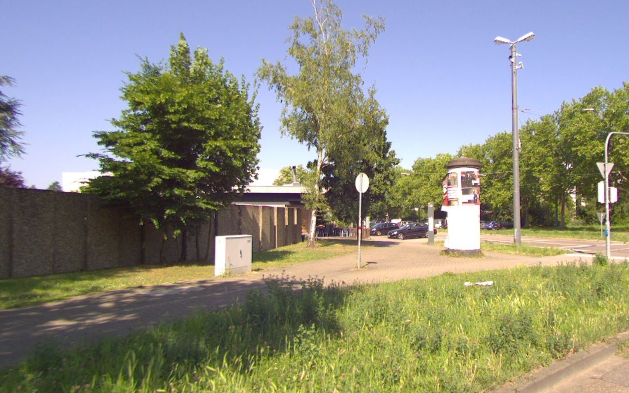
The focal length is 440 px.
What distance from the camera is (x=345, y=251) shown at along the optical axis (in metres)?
20.3

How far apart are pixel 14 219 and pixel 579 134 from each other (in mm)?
49796

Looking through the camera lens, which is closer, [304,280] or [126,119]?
[304,280]

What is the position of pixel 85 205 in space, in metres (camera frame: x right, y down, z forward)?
(-7.11, 0.27, 14.18)

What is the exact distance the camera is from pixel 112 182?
1290 cm

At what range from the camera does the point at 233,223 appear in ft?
68.8

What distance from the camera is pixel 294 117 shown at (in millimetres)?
23772

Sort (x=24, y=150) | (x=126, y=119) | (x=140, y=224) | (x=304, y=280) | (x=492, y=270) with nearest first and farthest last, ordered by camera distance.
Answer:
(x=304, y=280) → (x=492, y=270) → (x=126, y=119) → (x=140, y=224) → (x=24, y=150)

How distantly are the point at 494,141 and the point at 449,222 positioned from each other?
62460 millimetres

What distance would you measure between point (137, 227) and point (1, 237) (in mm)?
4105

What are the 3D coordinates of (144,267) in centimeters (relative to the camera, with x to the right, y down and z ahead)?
(-529, 215, 1407)

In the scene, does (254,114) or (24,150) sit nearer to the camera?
(254,114)

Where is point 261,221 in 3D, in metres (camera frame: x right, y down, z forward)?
(-2.76, 1.25, 23.26)

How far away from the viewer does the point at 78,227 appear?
46.0 feet

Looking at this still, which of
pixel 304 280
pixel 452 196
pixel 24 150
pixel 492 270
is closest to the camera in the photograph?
pixel 304 280

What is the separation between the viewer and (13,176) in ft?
101

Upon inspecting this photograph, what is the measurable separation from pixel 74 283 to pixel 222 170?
204 inches

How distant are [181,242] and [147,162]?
19.3ft

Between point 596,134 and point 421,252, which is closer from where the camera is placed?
point 421,252

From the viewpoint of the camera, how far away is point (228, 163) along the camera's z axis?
14.0 m

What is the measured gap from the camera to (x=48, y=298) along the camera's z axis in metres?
8.43

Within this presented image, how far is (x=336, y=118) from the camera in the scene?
70.3 feet

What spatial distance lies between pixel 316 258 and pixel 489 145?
69.2 metres
